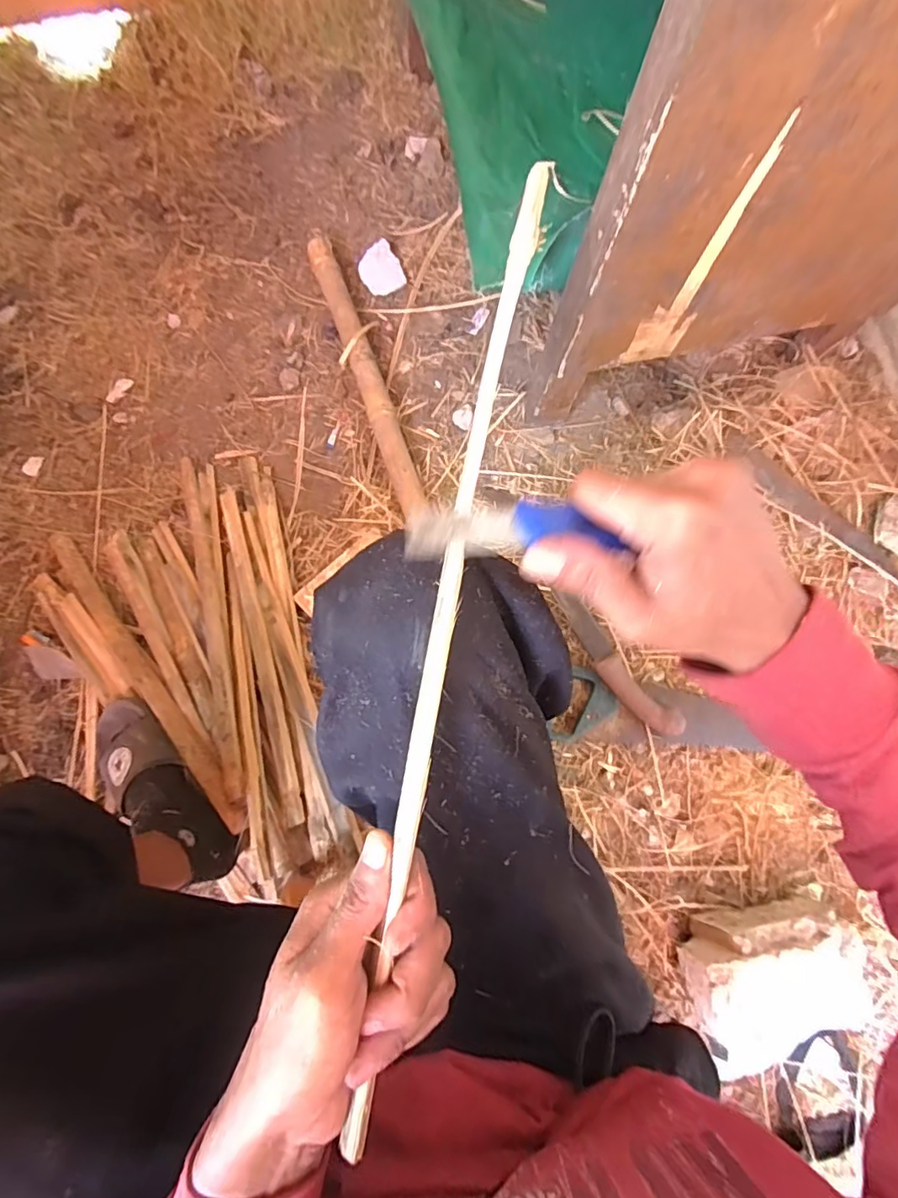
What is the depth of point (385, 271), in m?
0.890
